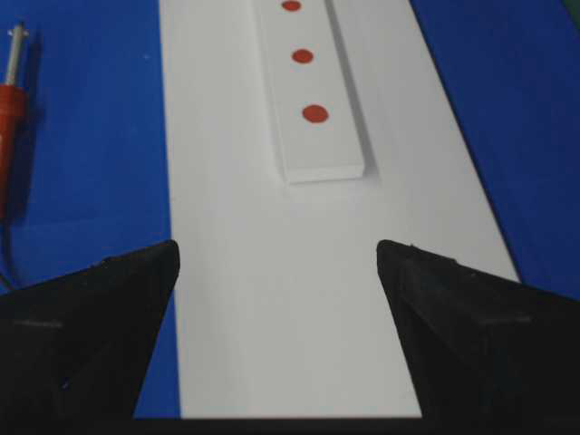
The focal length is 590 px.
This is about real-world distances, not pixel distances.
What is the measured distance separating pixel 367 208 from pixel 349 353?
107mm

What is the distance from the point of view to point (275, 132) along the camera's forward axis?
1.492 feet

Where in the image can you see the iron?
(9, 118)

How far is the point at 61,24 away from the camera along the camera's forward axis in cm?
52.2

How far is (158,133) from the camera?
454mm

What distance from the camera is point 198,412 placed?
0.343 m

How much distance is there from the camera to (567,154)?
421 millimetres

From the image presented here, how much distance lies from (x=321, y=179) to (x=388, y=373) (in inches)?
5.83

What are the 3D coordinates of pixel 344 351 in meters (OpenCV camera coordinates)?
(0.036, 0.076, 0.359)

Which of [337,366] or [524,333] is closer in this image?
[524,333]

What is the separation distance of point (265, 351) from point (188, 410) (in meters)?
0.057

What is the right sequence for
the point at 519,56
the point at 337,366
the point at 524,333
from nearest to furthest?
the point at 524,333, the point at 337,366, the point at 519,56

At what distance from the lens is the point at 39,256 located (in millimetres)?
401

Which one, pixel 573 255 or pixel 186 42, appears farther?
pixel 186 42

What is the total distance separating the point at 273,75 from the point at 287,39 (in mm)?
40

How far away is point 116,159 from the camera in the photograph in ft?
1.447

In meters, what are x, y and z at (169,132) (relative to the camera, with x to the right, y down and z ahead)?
(-0.091, -0.073, 0.459)

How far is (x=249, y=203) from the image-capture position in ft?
1.386
